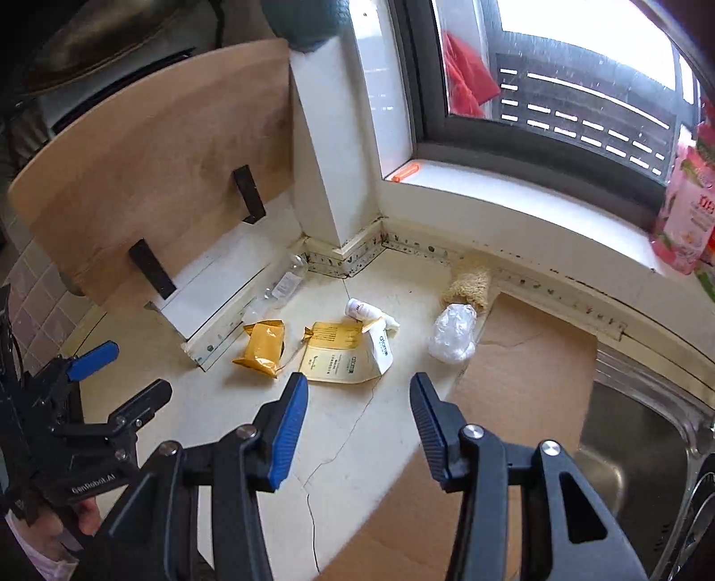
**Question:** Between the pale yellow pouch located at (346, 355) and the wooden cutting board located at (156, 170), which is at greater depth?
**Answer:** pale yellow pouch

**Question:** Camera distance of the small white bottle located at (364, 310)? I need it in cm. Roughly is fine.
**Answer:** 35

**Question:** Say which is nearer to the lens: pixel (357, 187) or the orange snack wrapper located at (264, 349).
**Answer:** orange snack wrapper located at (264, 349)

